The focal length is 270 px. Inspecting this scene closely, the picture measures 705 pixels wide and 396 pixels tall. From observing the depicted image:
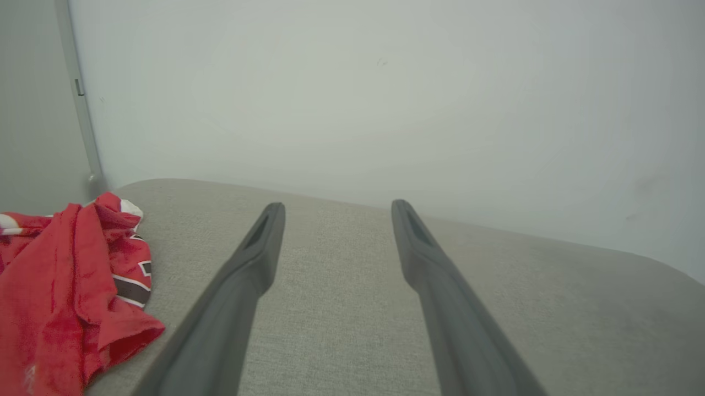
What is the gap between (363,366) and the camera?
0.22 m

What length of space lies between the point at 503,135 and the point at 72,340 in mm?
736

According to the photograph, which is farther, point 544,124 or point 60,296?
point 544,124

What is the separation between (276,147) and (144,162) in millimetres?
336

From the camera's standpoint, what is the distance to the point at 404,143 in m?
0.62

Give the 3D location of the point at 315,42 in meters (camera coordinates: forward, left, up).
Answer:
(0.541, 0.072, 0.300)

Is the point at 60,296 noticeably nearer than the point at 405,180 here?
Yes

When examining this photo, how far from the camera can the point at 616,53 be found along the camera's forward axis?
53.8 centimetres

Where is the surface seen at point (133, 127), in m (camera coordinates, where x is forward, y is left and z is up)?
(0.617, 0.511, 0.146)

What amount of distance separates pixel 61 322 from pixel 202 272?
11.3 centimetres

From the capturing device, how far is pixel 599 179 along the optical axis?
65.8 cm

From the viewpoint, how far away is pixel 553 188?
66.8 cm

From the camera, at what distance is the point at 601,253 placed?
1.626 feet

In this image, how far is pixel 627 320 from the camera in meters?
0.32

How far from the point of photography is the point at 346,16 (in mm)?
523

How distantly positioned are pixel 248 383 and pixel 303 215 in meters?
0.25

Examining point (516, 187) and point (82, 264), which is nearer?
point (82, 264)
